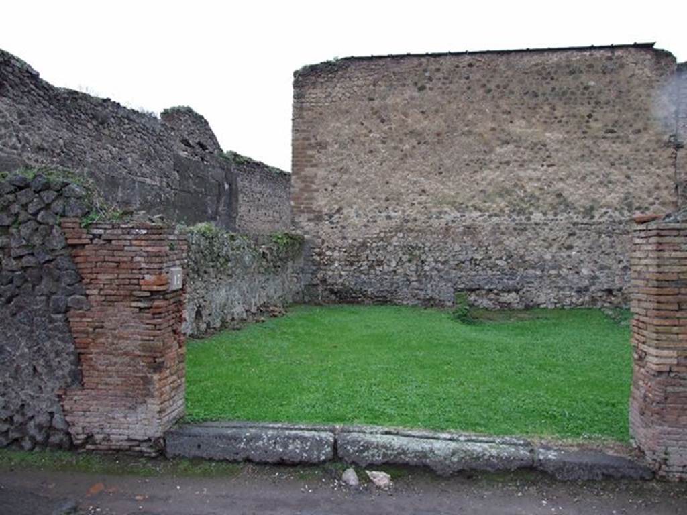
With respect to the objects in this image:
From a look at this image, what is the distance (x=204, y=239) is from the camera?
27.8 feet

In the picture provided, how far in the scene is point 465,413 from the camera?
490 cm

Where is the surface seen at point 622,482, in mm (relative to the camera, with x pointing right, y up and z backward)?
(1885, -1522, -3943)

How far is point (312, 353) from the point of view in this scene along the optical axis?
24.1 ft

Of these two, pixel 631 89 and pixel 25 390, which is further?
pixel 631 89

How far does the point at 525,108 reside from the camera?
1238 centimetres

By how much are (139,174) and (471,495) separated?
9203mm

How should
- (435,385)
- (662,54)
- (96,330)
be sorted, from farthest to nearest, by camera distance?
(662,54)
(435,385)
(96,330)

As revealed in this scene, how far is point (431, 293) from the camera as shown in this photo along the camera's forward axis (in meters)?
12.6

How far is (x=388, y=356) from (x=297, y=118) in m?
7.67

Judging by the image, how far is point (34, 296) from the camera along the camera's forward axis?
4516 millimetres

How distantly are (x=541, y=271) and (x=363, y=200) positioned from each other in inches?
161

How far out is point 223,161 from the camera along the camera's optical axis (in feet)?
49.8

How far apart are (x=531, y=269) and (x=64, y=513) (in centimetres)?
1046

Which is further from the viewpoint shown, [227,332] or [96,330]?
[227,332]

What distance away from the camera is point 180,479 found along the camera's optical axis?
4090 mm

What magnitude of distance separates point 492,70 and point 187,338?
8.67 m

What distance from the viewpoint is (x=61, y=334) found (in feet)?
14.7

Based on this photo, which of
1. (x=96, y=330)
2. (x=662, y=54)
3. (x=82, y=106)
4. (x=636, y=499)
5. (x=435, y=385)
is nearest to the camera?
(x=636, y=499)

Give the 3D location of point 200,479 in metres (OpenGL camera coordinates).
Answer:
(-1.00, -1.56, -4.08)

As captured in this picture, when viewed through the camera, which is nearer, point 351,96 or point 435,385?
point 435,385

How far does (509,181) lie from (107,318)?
981 centimetres

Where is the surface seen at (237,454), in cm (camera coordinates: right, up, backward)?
(-77, -143, -425)
